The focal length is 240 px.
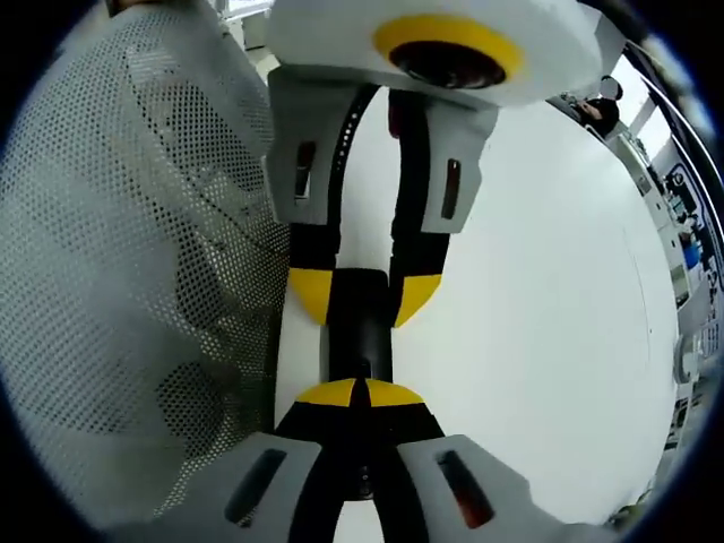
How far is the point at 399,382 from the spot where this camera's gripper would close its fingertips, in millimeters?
28

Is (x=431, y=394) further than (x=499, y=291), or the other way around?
(x=499, y=291)

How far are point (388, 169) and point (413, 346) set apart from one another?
0.524ft

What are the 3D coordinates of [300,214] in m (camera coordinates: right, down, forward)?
(-0.025, -0.024, 0.095)

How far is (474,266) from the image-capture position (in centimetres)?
17.9

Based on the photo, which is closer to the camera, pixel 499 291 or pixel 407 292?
pixel 407 292

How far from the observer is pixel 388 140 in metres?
0.229

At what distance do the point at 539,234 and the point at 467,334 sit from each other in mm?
147

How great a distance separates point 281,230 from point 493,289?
0.581 feet

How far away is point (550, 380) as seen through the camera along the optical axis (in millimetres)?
144

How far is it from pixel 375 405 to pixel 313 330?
80mm

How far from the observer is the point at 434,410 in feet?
0.449

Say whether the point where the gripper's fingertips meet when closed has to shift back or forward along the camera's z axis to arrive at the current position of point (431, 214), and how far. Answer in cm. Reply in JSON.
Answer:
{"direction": "back", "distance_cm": 2.8}

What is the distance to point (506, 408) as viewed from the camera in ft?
0.447

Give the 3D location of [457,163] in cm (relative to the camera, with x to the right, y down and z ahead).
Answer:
(4.1, -4.6, 8.7)

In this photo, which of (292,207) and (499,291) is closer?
(292,207)

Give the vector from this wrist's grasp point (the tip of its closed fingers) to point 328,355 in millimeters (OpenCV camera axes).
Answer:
(-30, -4, 13)

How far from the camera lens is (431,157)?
0.084 metres

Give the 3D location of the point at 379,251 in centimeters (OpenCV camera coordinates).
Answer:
(1.5, -1.5, 17.7)

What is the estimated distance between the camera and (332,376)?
0.133 meters

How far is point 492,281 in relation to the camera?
0.175 metres

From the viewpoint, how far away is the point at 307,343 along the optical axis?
14.8cm

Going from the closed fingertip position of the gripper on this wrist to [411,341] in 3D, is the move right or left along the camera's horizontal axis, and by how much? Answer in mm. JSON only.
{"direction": "right", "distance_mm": 24}

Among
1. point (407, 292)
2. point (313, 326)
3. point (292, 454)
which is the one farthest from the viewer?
point (313, 326)

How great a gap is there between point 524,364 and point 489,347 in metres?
0.041

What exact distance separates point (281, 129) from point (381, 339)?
12.3 cm

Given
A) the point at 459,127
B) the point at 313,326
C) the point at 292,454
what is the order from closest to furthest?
the point at 292,454 < the point at 459,127 < the point at 313,326
